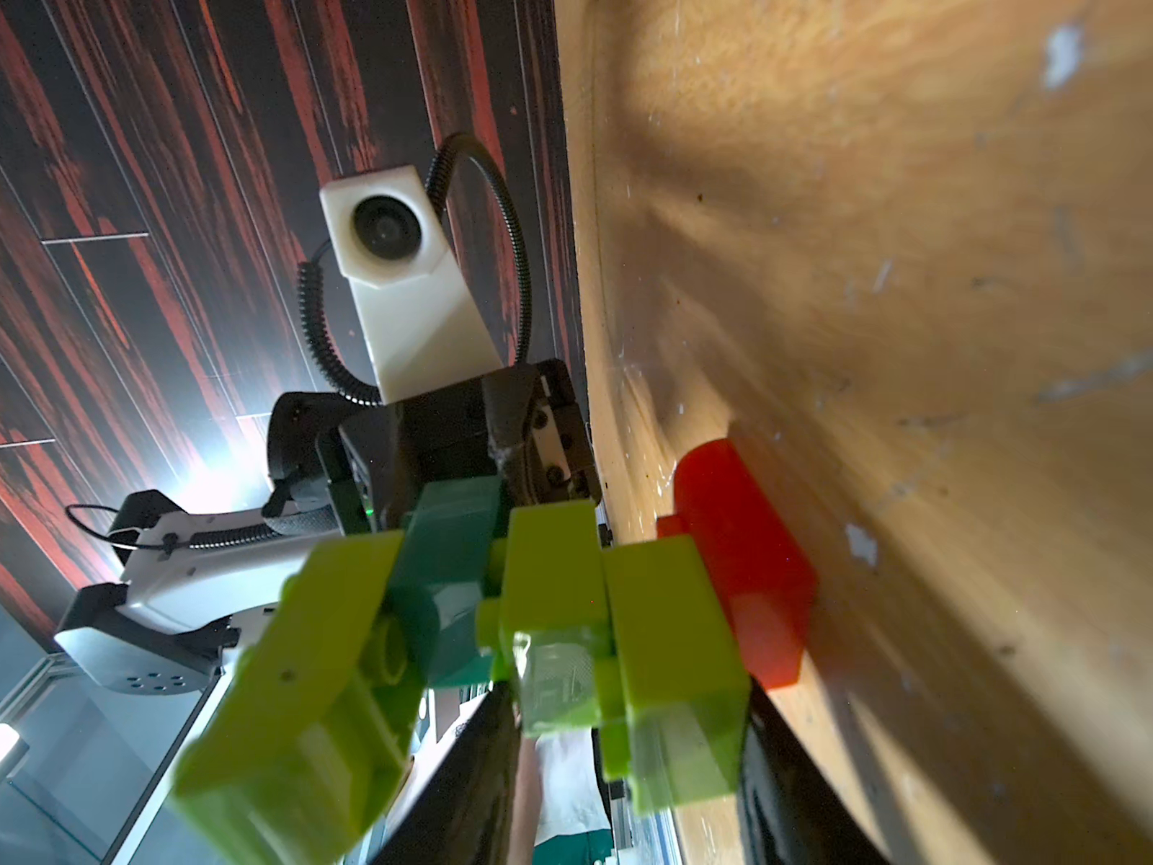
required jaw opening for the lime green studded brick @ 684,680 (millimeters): 19
